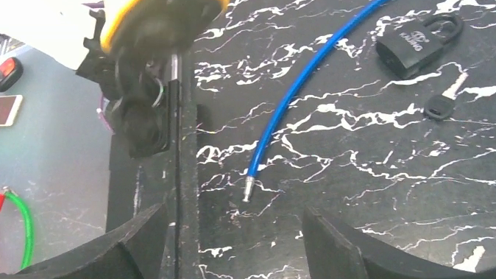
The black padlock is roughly 5.3 centimetres across.
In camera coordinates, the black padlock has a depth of 35.2 centimetres.
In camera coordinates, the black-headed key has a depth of 34.1 centimetres.
